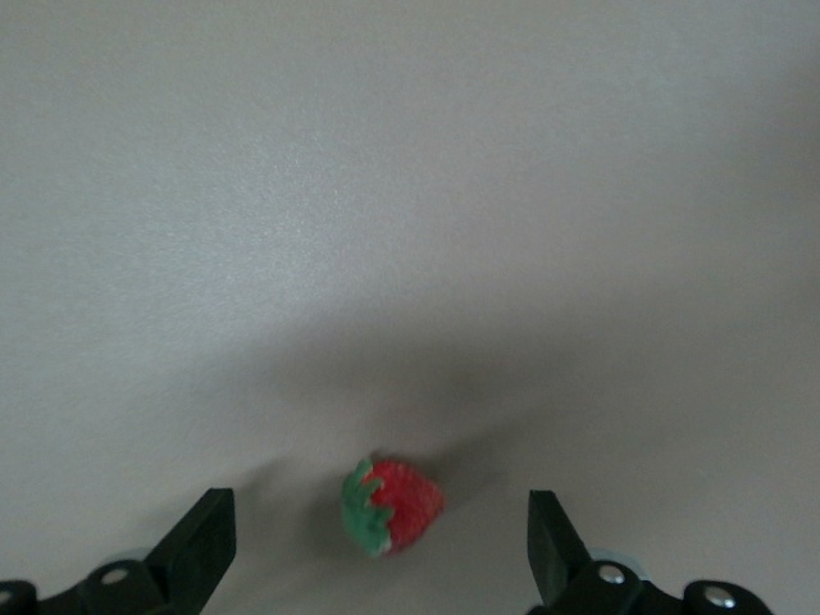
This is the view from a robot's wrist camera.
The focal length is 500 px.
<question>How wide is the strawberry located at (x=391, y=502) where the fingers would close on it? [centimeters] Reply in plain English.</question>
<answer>Probably around 3.1 centimeters.</answer>
